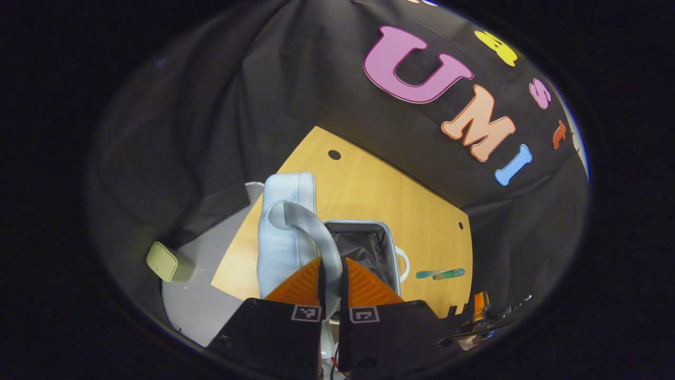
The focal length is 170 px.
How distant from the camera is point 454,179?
68.5cm

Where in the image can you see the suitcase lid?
(285,227)

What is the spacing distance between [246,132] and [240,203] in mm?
489

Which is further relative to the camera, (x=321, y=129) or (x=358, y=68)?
(x=321, y=129)

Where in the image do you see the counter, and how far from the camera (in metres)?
[380, 195], 0.621 metres

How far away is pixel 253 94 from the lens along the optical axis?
525 millimetres

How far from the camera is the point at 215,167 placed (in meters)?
0.642

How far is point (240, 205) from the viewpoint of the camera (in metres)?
0.916

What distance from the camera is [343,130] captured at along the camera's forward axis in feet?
2.170

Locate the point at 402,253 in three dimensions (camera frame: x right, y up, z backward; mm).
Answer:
(207, -218, -485)

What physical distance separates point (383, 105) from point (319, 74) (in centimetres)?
26.5

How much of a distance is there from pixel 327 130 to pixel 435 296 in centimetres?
90.8

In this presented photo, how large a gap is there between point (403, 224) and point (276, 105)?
75.6 cm

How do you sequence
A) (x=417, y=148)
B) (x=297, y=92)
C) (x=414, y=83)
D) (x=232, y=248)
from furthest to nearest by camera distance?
(x=417, y=148) > (x=297, y=92) > (x=414, y=83) > (x=232, y=248)

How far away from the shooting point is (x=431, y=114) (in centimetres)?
47.7

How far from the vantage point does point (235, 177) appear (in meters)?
0.817

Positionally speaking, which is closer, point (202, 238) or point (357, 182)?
point (357, 182)

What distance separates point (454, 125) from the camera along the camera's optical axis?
473 millimetres

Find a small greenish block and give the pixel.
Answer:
(163, 260)

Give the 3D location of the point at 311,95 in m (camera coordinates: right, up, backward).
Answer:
(-0.102, 0.429, -0.543)
